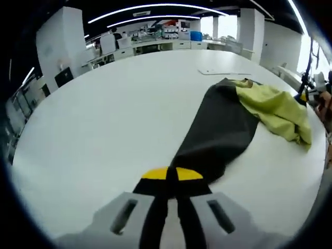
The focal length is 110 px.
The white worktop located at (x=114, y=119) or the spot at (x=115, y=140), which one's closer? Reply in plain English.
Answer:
Comparing the spot at (x=115, y=140) with the white worktop located at (x=114, y=119), the nearer to the camera is the spot at (x=115, y=140).
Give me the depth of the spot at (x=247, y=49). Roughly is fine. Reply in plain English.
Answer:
The spot at (x=247, y=49) appears at a camera distance of 2559 mm.
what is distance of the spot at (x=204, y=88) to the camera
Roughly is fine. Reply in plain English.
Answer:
In this image, the depth of the spot at (x=204, y=88) is roughly 287 mm.
